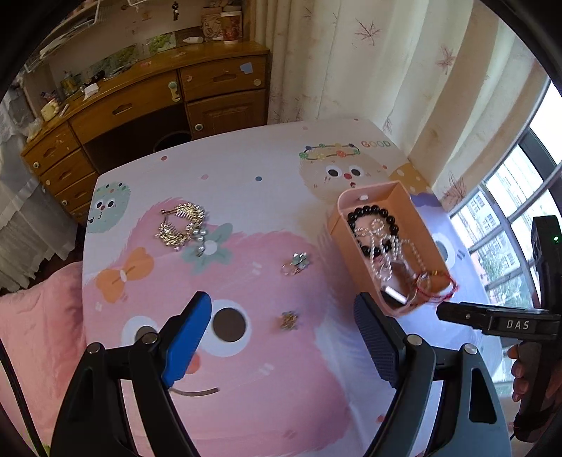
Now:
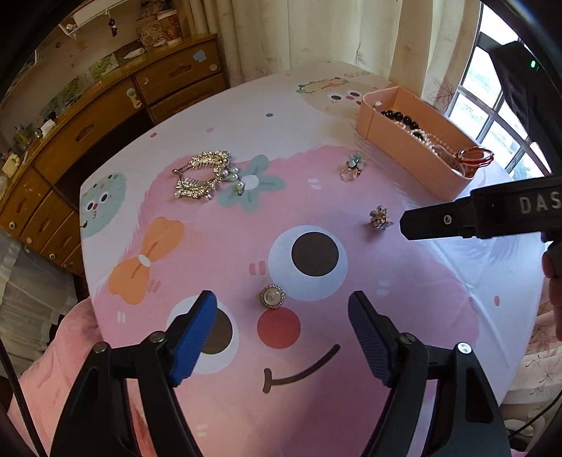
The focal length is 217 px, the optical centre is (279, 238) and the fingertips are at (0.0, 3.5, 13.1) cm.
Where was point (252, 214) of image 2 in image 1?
[198, 276]
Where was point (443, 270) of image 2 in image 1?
[330, 377]
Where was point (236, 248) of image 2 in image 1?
[179, 297]
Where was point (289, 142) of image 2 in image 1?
[258, 217]
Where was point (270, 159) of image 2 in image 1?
[234, 231]
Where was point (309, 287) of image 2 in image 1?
[215, 345]
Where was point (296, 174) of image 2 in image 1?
[247, 253]
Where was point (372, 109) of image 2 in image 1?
[340, 212]
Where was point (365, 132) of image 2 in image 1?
[331, 227]
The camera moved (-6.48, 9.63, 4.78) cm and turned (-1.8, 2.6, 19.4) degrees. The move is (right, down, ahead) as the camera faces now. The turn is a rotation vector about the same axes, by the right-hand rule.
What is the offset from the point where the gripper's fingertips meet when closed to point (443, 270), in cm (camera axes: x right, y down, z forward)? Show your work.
Same point in image 1: (330, 377)
Lens distortion: too large to triangulate
Estimated depth ≈ 17.0 cm
Right of the camera ≈ 16.5 cm
Down from the camera ≈ 3.3 cm
Offset = (right, down, depth) - fingertips = (16.5, 3.3, 17.0) - (0.0, 3.5, 13.1) = (16.5, -0.2, 3.9) cm
Between the fingers? no
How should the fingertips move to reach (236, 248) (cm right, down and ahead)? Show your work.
Same point in image 1: (179, 297)
Lens distortion: too large to triangulate
Estimated depth ≈ 19.3 cm
Right of the camera = (x - centre x) · depth / focal length = (236 - 279) · 19.3 / 217 = -3.8 cm
Down from the camera = (y - centre y) · depth / focal length = (248 - 238) · 19.3 / 217 = 0.9 cm
Offset = (right, down, depth) - fingertips = (-3.8, 0.9, 19.3) - (0.0, 3.5, 13.1) = (-3.8, -2.6, 6.2) cm
Between the fingers? no
